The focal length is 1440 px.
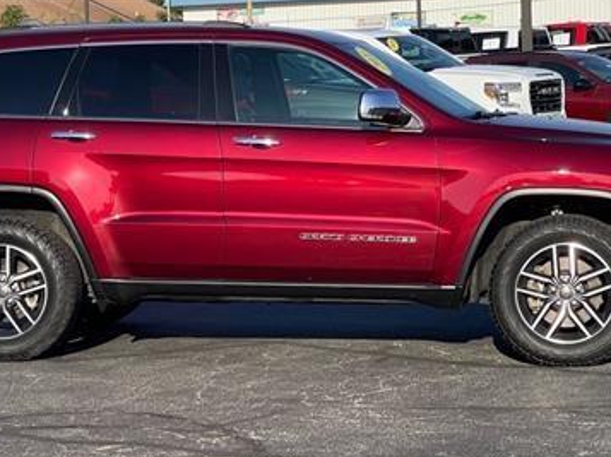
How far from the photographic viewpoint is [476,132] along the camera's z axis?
762 cm

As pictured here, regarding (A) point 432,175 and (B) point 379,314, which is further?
(B) point 379,314

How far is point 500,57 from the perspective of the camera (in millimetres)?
20916

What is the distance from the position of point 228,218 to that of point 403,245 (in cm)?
95

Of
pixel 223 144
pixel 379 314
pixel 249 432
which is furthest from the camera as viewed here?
pixel 379 314

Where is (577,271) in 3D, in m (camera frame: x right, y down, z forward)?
(1.43, 0.22, 7.62)

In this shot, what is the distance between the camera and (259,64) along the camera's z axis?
7.93 meters

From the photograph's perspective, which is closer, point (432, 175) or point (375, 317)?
point (432, 175)

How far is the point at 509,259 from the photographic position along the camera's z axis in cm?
760

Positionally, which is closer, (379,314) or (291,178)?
(291,178)

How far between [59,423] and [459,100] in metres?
3.02

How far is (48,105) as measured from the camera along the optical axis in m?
8.07

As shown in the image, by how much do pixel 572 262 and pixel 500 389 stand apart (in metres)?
0.86

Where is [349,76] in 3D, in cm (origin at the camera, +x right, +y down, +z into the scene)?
(24, -82, 777)

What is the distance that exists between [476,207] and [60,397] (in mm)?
2350

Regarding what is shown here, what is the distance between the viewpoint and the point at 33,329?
26.5 feet

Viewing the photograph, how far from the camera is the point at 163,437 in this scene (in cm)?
651

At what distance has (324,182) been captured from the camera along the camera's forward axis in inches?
298

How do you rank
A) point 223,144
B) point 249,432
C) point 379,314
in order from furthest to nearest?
point 379,314 > point 223,144 > point 249,432

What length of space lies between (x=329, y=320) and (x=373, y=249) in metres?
1.58

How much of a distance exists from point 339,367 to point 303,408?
87 centimetres

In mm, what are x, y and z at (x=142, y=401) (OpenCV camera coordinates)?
(-809, 860, 7182)

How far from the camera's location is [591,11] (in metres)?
73.5
